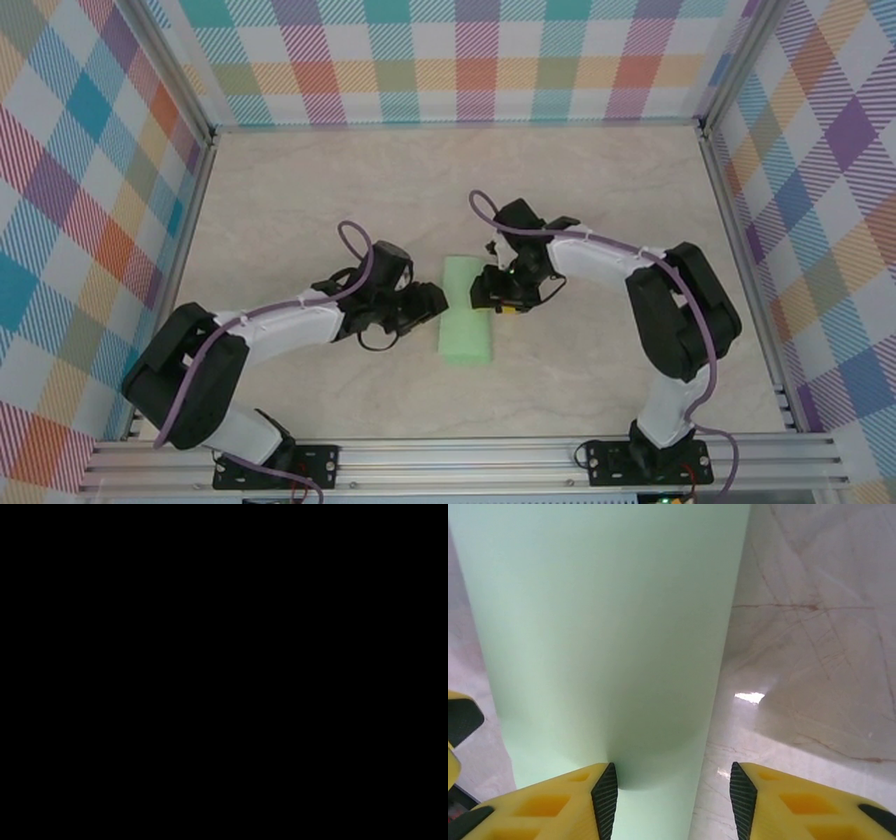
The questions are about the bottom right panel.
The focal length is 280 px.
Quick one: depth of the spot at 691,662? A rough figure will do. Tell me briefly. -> 10 cm or so.
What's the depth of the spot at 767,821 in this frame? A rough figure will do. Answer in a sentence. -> I'd say 6 cm.
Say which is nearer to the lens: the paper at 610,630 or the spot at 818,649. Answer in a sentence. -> The spot at 818,649 sits closer.
